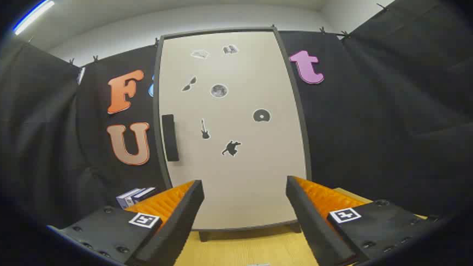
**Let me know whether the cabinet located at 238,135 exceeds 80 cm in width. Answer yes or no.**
no

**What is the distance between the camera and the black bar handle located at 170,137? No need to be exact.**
47 cm

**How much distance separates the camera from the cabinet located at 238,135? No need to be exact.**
50 cm

